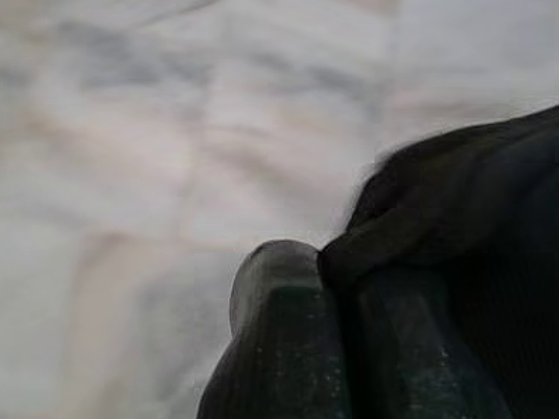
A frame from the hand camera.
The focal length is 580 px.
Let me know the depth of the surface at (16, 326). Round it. 29 inches
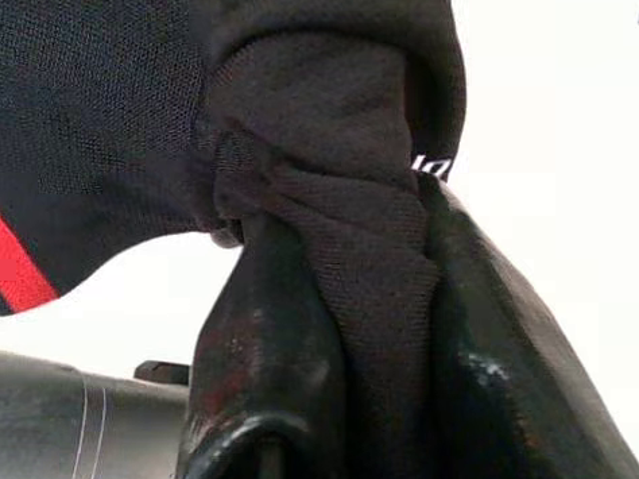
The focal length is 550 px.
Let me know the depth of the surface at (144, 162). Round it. 4 inches
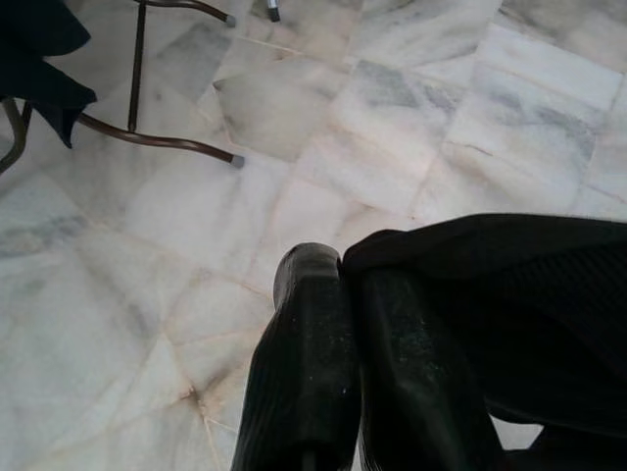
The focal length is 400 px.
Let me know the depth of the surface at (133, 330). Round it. 31 inches
